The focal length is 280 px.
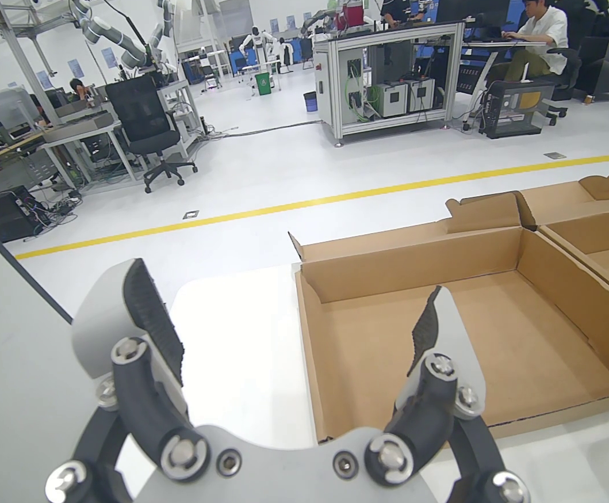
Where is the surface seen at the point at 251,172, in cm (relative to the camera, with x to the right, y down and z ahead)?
(-53.9, -78.9, 279.7)

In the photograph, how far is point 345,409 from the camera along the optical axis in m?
0.27

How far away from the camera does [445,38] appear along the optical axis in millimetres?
2733

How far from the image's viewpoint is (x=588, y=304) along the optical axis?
0.30 meters

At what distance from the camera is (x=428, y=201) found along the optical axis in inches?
77.01

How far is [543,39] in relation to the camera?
2.40 metres

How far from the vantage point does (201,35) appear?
538.3cm

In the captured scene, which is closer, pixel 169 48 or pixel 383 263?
pixel 383 263

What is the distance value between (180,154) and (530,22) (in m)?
3.81

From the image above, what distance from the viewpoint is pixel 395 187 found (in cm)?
215.9

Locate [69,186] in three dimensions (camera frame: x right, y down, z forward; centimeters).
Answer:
(-292.6, -82.1, 319.5)

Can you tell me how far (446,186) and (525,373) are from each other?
205.6 centimetres

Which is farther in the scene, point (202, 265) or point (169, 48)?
point (169, 48)

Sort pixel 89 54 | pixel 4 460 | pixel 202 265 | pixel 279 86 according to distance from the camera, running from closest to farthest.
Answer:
pixel 4 460, pixel 202 265, pixel 89 54, pixel 279 86

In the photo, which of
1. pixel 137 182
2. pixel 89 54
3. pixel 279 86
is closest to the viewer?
pixel 137 182

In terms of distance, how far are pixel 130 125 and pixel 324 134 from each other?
210.6 cm

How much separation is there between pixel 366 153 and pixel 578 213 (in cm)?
252.2

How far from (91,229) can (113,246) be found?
1.892ft

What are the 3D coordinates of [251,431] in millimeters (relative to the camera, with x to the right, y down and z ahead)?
(-57, 196, 280)

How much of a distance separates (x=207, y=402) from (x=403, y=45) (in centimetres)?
378.2

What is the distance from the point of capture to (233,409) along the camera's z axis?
0.30 meters

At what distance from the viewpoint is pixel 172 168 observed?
116.19 inches

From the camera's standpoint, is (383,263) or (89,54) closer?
(383,263)
